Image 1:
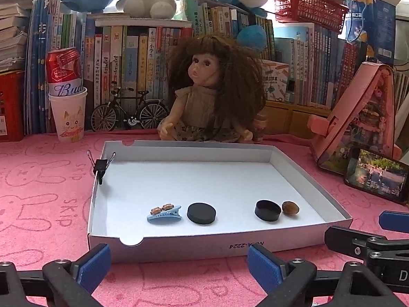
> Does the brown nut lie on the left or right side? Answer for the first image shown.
Right.
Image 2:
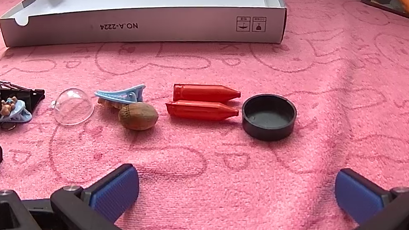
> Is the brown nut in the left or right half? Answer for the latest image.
Left.
